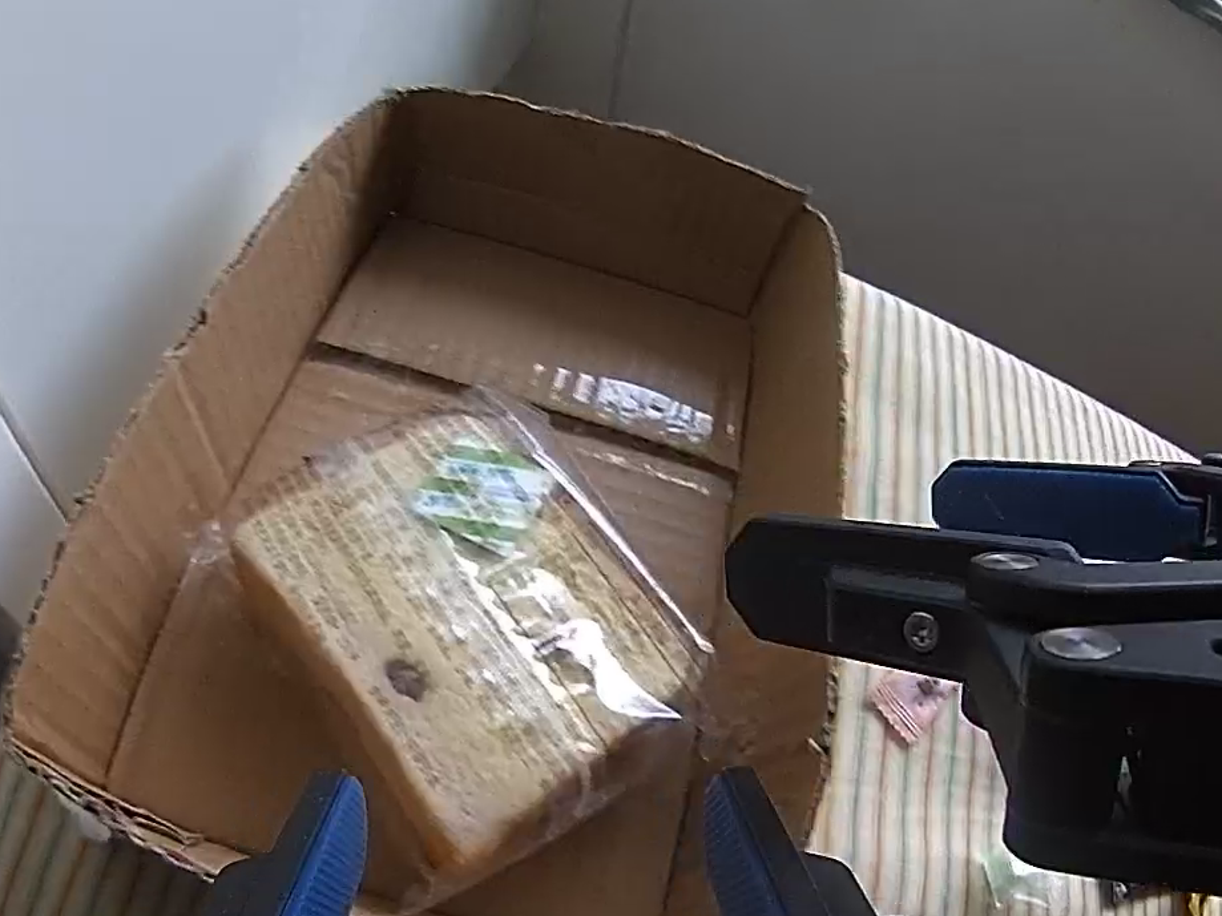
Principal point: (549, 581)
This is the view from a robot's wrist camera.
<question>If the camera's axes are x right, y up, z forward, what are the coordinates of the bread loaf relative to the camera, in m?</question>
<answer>-0.009, -0.020, 0.189</answer>
